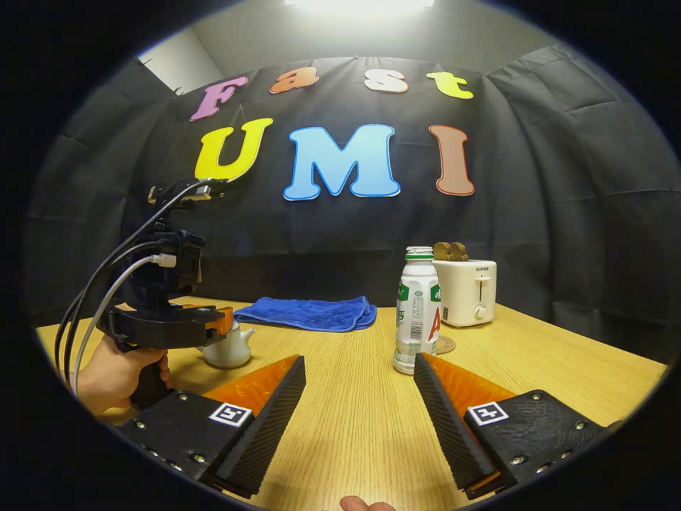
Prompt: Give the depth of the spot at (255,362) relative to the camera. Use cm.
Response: ~31.3 centimetres.

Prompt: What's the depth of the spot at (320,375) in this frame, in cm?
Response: ~28.4 centimetres.

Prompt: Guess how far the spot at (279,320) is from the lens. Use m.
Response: ~0.497 metres.

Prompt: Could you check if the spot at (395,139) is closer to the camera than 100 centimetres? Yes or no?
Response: Yes.

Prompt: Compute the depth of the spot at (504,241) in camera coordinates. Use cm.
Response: ~62.5 centimetres.

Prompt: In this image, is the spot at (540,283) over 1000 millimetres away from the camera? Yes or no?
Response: No.

